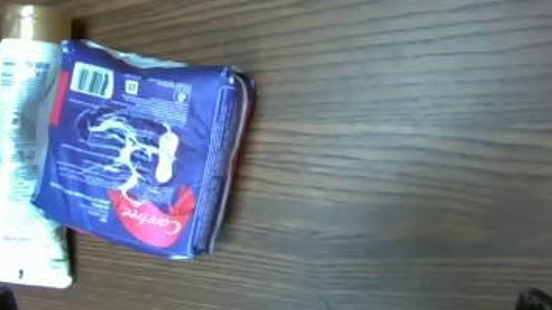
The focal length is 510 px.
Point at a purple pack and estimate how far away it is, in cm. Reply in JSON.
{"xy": [142, 164], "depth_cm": 32.2}
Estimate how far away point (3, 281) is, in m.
0.420
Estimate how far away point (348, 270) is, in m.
0.339
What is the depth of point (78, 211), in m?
0.339
